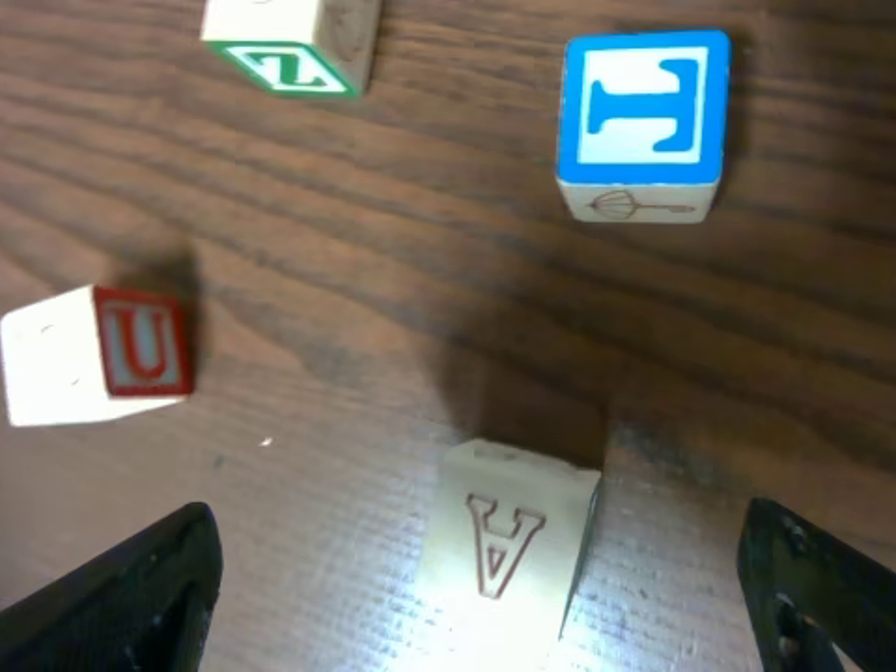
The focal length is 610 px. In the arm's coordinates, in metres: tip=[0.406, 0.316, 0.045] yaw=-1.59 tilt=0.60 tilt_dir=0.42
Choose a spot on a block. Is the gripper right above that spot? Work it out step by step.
Block: pixel (510, 532)
Going straight down, the gripper lands at: (500, 528)
Error right in the picture ≈ 0.002 m
Error up in the picture ≈ -0.001 m
Picture right, in the arm's axes = (cos(yaw), sin(yaw)) = (cos(-1.59), sin(-1.59)) = (-0.019, -1.000)
Picture up, in the arm's axes = (-sin(yaw), cos(yaw)) = (1.000, -0.019)
Move = error right × picture right + error up × picture up = 0.002 × (-0.019, -1.000) + (-0.001) × (1.000, -0.019) = (-0.001, -0.002) m
Target = tip + move = (0.406, 0.316) + (-0.001, -0.002) = (0.405, 0.314) m
Length of the move = √((-0.001)² + (-0.002)²) = 0.002 m
Lined up (within 0.02 m)? 0.002 < 0.02, so yes
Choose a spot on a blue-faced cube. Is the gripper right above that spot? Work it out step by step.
Blue-faced cube: pixel (643, 112)
Going straight down, the gripper lands at: (500, 528)
Error right in the picture ≈ 0.029 m
Error up in the picture ≈ 0.078 m
Picture right, in the arm's axes = (cos(yaw), sin(yaw)) = (cos(-1.59), sin(-1.59)) = (-0.019, -1.000)
Picture up, in the arm's axes = (-sin(yaw), cos(yaw)) = (1.000, -0.019)
Move = error right × picture right + error up × picture up = 0.029 × (-0.019, -1.000) + 0.078 × (1.000, -0.019) = (0.077, -0.030) m
Target = tip + move = (0.406, 0.316) + (0.077, -0.030) = (0.483, 0.286) m
Length of the move = √(0.077² + (-0.030)²) = 0.083 m
Lined up (within 0.02 m)? 0.083 ≥ 0.02, so no
